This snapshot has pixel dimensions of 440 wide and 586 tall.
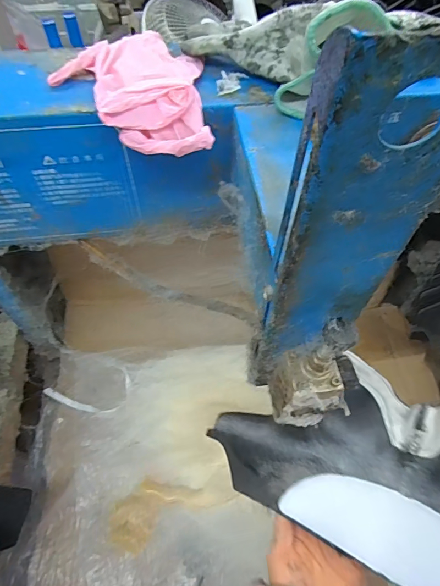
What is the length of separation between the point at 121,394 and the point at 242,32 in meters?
0.529

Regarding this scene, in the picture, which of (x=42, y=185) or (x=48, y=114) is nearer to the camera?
(x=48, y=114)

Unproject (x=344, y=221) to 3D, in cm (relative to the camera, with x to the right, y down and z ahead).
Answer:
(5.4, -3.1, 16.8)

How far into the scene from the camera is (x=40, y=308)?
1.847 ft

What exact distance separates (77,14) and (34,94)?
79.2 centimetres

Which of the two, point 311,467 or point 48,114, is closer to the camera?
point 48,114

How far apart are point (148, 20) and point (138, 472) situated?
28.01 inches

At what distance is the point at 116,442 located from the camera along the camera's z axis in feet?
1.945

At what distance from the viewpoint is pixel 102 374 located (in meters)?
0.646

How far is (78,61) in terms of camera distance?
0.334 meters

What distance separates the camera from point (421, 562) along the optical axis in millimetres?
316

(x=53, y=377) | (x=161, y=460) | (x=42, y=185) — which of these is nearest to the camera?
(x=42, y=185)

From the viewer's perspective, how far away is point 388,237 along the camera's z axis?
0.183 m

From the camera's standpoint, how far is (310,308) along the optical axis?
9.11 inches

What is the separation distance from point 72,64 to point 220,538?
594mm

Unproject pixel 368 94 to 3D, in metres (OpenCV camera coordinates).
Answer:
(0.046, -0.062, 0.120)

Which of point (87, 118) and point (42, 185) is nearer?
point (87, 118)

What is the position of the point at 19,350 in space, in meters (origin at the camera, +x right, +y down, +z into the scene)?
(-0.305, 0.087, 0.582)

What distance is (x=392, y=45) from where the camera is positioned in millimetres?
108

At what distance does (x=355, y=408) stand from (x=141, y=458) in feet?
1.117

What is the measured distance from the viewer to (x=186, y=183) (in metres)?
0.388

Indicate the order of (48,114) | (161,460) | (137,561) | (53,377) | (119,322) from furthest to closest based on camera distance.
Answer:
(119,322), (53,377), (161,460), (137,561), (48,114)

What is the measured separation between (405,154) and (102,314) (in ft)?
2.144
